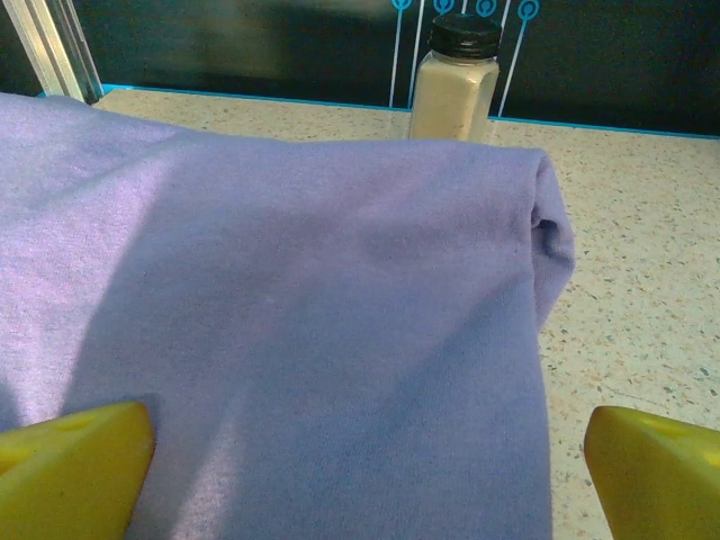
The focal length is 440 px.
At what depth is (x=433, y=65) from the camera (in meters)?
0.265

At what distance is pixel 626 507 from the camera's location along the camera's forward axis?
80 mm

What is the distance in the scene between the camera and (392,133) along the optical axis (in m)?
0.377

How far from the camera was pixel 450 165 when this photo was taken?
0.112 meters

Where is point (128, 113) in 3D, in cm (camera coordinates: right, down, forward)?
(-20.4, -13.8, 38.3)

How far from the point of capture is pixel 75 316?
0.368 ft

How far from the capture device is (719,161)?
0.375 m

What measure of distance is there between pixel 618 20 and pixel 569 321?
303mm

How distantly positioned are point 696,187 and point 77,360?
0.419 meters

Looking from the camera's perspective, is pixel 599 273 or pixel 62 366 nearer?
pixel 62 366

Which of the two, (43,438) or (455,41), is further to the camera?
(455,41)

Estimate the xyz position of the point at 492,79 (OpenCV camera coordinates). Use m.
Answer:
(0.082, -0.118, 0.271)

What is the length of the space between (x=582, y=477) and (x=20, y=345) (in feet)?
0.651

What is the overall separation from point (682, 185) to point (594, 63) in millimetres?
142

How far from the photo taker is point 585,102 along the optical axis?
1.397 feet

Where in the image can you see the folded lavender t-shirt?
(315, 294)

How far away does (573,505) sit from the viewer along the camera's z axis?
0.168 metres

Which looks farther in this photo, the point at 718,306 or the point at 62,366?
the point at 718,306
